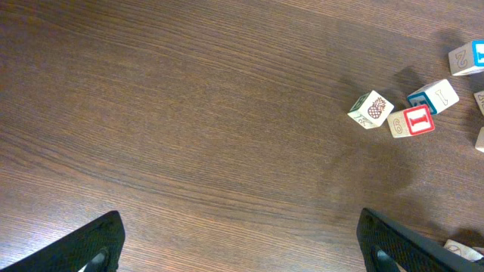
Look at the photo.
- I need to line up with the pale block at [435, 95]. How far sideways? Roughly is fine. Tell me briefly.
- From here, 220 millimetres right.
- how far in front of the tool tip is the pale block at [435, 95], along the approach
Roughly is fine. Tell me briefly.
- 198 millimetres ahead.
